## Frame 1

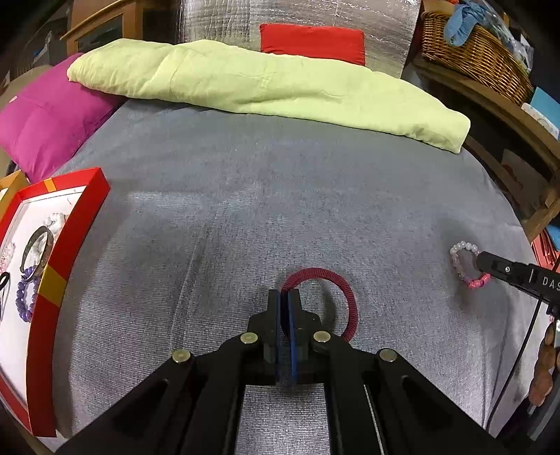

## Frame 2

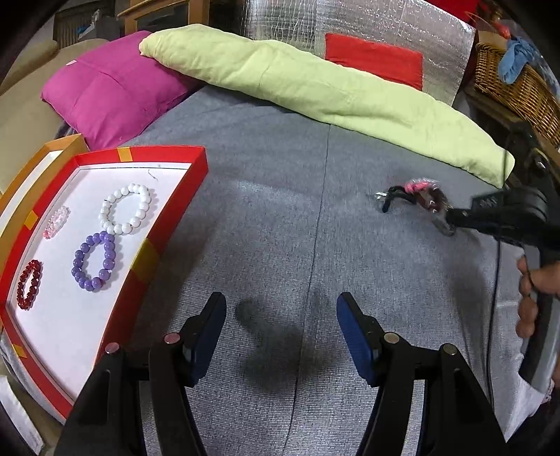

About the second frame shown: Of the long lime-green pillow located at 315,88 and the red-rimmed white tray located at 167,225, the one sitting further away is the long lime-green pillow.
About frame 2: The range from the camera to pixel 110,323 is 8.9 cm.
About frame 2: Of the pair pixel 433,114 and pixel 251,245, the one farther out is pixel 433,114.
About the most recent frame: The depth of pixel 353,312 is 9.3 cm.
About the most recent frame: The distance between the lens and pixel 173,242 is 15.8 cm.
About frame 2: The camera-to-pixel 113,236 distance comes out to 14.7 cm.
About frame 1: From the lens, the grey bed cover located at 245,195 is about 18.5 cm away.
